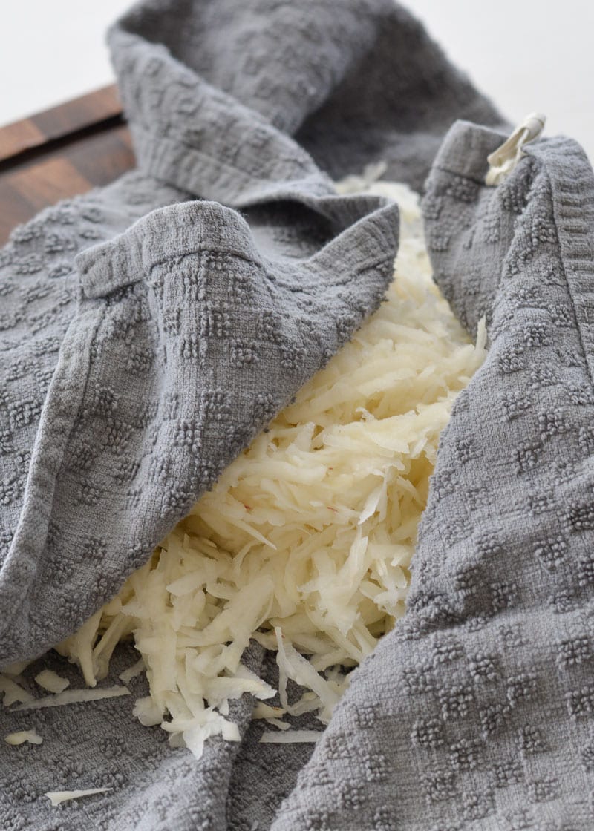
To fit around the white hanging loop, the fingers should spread 0.9 cm.
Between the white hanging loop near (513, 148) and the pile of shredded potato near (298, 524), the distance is 17.8 cm.
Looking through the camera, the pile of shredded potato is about 49.6 cm away.
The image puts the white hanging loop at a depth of 55.2 cm.
